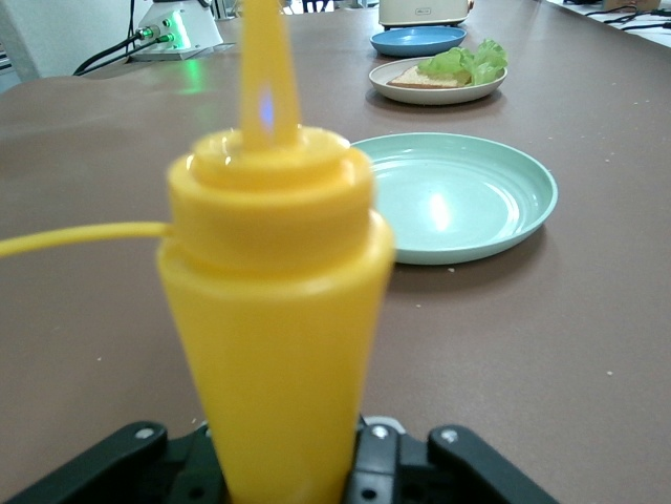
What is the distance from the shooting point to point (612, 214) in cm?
31.5

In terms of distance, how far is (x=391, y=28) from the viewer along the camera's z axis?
1025 millimetres

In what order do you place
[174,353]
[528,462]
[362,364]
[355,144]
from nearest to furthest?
[362,364] < [528,462] < [174,353] < [355,144]

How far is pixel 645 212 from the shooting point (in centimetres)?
31.4

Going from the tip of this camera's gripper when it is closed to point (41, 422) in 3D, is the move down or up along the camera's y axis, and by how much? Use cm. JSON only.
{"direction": "down", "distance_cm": 2.6}

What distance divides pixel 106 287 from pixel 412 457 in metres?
0.263

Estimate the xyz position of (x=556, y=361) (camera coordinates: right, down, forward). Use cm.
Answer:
(11.4, 5.7, 21.1)

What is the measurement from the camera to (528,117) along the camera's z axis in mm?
492

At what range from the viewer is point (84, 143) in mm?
532

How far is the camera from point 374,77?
616mm

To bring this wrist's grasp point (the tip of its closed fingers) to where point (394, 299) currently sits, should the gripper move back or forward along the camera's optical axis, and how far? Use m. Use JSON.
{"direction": "forward", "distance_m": 0.093}

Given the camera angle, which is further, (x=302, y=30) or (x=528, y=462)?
(x=302, y=30)

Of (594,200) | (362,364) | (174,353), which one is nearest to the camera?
(362,364)

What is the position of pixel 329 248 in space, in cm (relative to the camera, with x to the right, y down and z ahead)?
(-0.1, -0.1, 6.4)

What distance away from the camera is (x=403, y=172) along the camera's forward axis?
382 mm

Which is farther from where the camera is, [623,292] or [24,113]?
[24,113]

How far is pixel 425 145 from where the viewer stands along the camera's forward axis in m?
0.402

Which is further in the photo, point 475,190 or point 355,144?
point 355,144

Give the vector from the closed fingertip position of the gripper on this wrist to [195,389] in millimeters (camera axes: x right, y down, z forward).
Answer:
(-65, 12, 51)

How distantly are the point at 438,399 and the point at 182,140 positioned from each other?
1.492ft

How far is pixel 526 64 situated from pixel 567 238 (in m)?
0.527

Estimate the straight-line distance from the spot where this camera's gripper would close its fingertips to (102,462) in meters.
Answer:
0.087

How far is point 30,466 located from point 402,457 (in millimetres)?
184

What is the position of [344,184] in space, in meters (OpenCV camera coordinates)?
(0.001, -0.011, 0.063)

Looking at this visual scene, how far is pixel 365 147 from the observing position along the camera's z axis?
0.400 meters

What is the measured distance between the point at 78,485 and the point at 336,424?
0.180 feet

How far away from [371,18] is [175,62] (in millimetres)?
652
